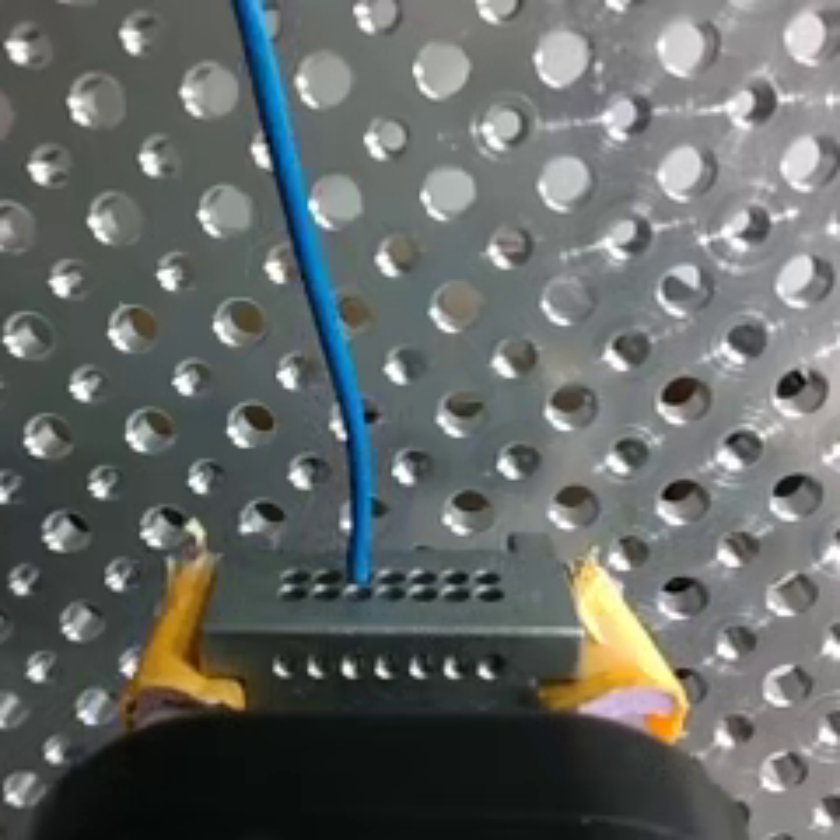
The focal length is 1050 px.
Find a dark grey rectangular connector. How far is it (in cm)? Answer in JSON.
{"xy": [446, 638], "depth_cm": 11.2}
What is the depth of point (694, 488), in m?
0.20
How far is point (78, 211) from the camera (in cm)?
19.0
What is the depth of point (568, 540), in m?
0.20
